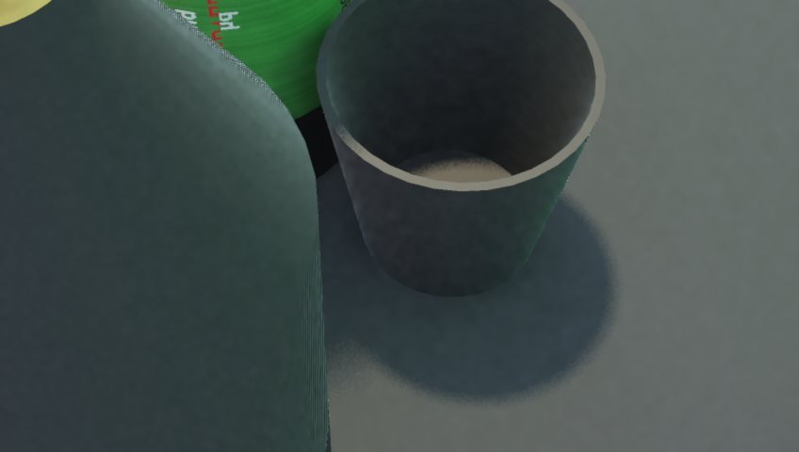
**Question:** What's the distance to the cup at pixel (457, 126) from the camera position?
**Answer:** approximately 53.7 cm

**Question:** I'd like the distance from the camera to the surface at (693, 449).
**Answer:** approximately 48.7 cm

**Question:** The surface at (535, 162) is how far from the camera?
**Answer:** approximately 52.3 cm

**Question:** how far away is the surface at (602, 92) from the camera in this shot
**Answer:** approximately 46.2 cm

